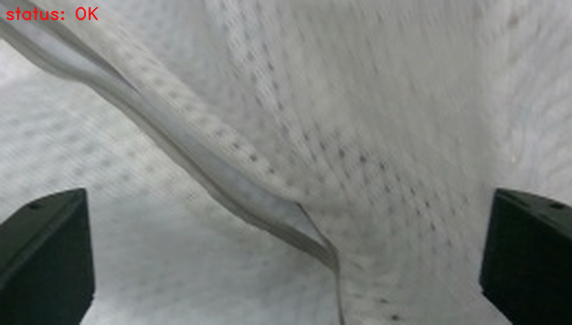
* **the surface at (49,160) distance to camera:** 17 cm
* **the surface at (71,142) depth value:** 17 cm
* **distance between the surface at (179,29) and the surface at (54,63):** 5 cm
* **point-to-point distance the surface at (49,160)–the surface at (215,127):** 6 cm
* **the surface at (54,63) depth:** 18 cm
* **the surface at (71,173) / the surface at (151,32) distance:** 6 cm
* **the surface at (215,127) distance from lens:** 17 cm
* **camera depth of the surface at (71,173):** 17 cm
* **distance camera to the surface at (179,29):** 18 cm
